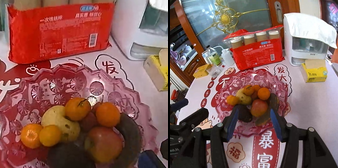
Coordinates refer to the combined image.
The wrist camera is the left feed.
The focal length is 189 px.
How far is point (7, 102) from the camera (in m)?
0.32
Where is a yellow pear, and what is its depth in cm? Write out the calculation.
Position in the image: (56, 119)
Opposite edges: (47, 110), (75, 138)
Size in the image = sqrt((75 - 47)^2 + (138 - 110)^2) = 40 px
True size ≈ 6.8 cm
Distance = focal length * true size / size in the image = 189 * 6.8 / 40 = 32.1 cm
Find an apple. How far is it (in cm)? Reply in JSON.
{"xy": [103, 144], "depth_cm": 29.1}
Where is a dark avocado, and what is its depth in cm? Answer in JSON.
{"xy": [70, 161], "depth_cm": 27.0}
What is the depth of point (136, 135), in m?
0.30
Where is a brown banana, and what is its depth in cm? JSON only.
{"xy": [130, 141], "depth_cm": 29.6}
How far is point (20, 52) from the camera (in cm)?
43.5
